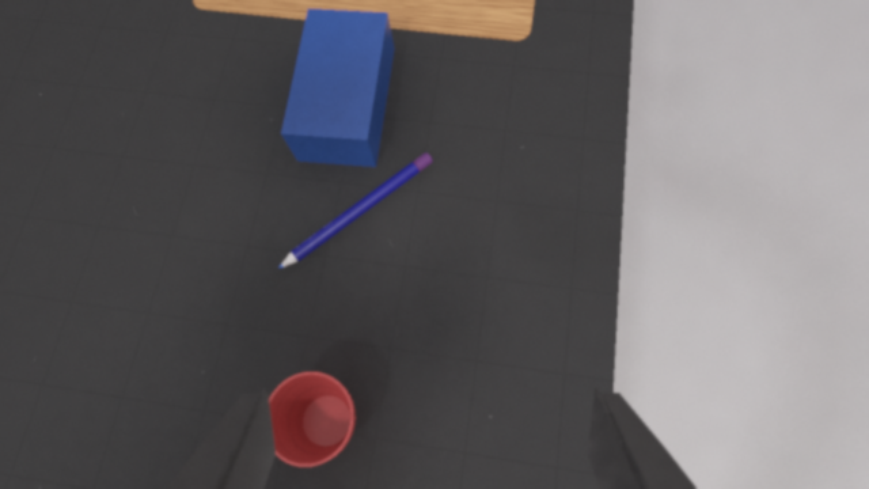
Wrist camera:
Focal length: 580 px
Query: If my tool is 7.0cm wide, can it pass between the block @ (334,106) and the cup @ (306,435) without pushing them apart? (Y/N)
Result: Y
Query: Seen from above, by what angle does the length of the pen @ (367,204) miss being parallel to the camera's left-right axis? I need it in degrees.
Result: 38°
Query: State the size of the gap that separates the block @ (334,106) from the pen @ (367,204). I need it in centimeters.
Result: 1.5cm
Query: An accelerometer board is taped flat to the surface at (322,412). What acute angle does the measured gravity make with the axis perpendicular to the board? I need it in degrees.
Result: 0°
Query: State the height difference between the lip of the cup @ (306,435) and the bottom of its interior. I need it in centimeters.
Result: 4.3cm
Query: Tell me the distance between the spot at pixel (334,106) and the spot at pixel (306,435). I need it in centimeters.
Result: 20.6cm
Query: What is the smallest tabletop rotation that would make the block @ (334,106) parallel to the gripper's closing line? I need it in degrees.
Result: 84°
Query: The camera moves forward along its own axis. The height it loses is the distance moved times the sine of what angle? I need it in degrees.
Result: 71°
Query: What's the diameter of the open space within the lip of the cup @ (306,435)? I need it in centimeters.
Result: 4.6cm
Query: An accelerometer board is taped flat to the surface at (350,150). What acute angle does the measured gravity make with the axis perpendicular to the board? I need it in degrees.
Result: 90°
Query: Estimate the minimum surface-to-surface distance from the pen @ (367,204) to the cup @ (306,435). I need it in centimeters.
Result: 8.3cm
